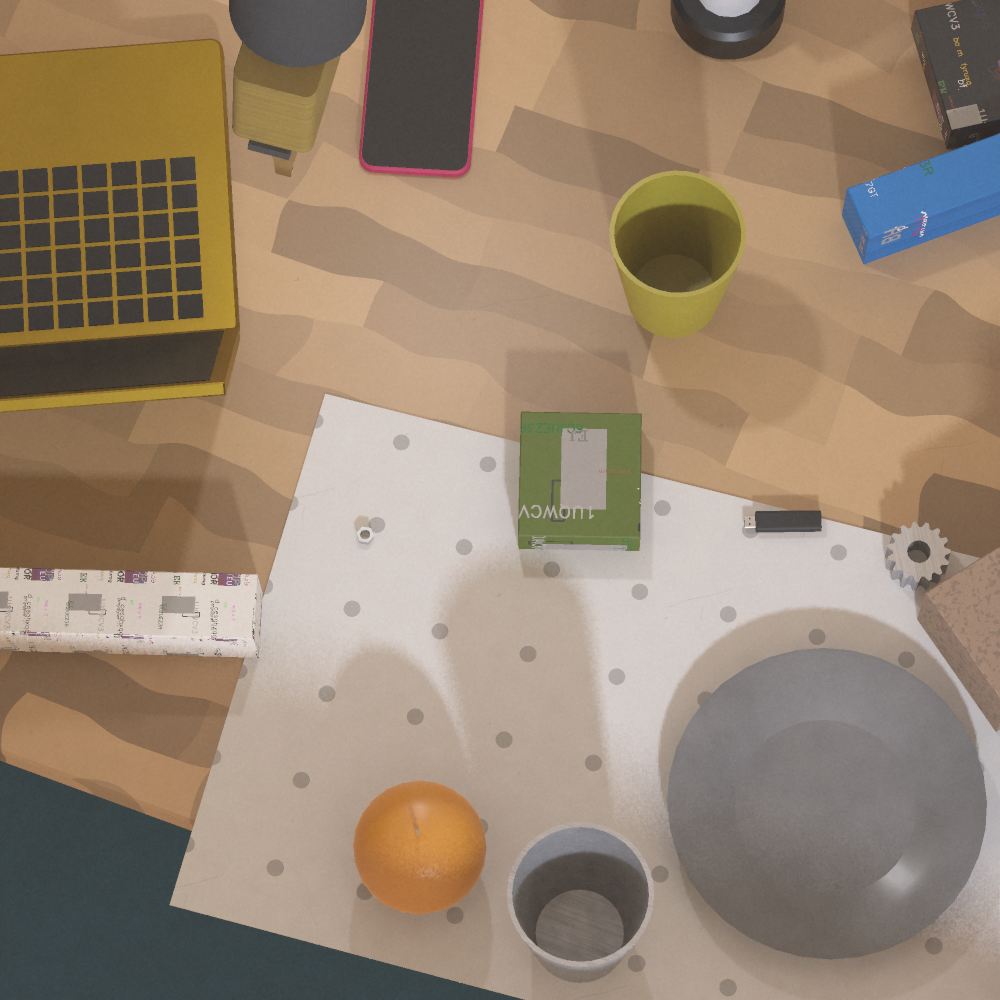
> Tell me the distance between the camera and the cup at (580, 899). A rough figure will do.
I'd estimate 2.2 m.
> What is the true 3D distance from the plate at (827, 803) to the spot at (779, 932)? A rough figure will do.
It comes to 0.1 m.
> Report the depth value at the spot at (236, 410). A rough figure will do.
Somewhere near 2.3 m.
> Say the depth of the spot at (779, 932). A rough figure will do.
Looks like 2.2 m.
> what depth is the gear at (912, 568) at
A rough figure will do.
The depth is 2.2 m.
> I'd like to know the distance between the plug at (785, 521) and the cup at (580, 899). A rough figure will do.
Roughly 0.3 m in a straight line.
